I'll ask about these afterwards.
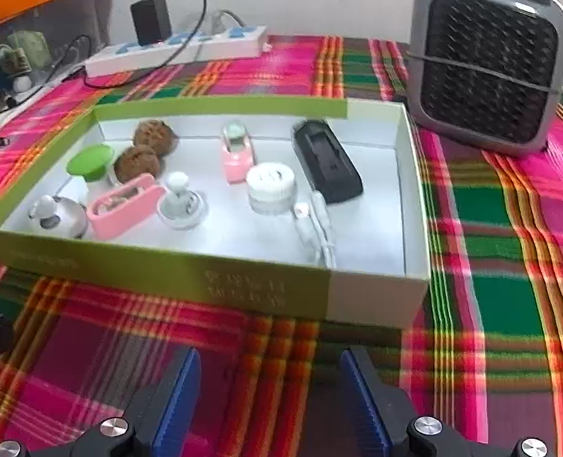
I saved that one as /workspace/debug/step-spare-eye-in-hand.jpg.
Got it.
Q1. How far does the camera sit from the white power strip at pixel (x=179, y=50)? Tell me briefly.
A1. It's roughly 38.6 cm from the lens.

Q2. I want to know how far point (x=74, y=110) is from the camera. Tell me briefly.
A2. Roughly 36.3 cm.

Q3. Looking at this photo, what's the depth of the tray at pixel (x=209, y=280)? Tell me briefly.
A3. 14.7 cm from the camera.

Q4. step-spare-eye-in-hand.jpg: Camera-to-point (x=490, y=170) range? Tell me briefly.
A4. Close to 23.1 cm.

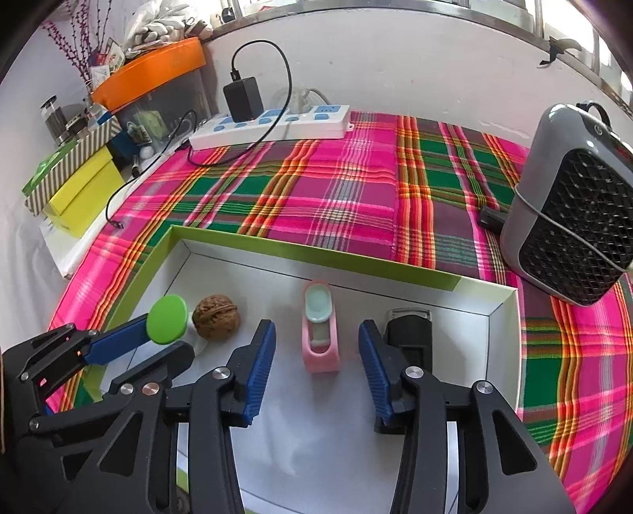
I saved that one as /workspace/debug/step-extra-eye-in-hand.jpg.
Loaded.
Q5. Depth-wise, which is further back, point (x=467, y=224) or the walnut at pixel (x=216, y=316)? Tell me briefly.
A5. Point (x=467, y=224), I'd say.

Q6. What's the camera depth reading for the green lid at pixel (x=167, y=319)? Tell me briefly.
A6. I'd estimate 12.3 cm.

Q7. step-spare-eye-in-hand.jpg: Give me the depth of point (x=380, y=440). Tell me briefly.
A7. That's 7.1 cm.

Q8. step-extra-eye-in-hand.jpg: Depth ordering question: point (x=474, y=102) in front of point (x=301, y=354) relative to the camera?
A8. nope

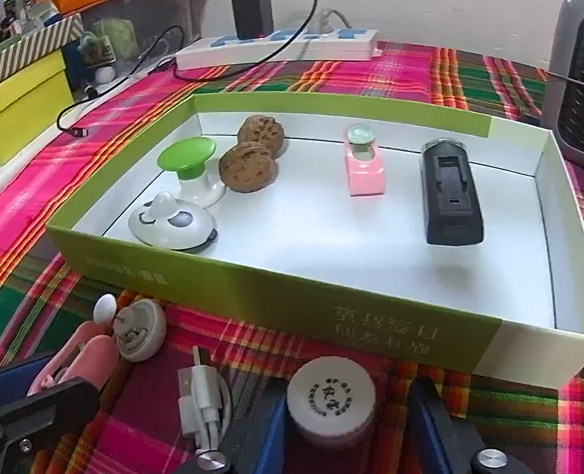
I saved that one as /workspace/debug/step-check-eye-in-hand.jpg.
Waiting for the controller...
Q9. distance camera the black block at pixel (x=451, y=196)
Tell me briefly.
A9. Its depth is about 16.0 cm.

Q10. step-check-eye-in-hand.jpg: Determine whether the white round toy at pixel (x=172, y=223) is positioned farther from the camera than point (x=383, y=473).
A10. yep

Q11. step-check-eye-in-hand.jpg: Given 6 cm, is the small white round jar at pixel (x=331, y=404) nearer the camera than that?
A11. nope

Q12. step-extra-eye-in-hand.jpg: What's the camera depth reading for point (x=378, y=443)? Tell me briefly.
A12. Approximately 9.8 cm.

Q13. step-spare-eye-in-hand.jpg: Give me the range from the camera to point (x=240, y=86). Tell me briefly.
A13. The camera is 35.0 cm from point (x=240, y=86).

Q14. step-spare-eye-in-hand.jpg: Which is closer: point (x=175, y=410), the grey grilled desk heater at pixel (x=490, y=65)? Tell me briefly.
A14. point (x=175, y=410)

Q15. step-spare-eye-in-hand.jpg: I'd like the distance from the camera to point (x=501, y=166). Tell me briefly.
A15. Approximately 23.9 cm.

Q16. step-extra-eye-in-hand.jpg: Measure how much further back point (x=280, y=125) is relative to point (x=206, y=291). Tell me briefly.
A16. Around 11.5 cm deeper.

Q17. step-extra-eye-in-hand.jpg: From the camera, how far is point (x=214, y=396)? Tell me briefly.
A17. Roughly 6.5 cm from the viewpoint.

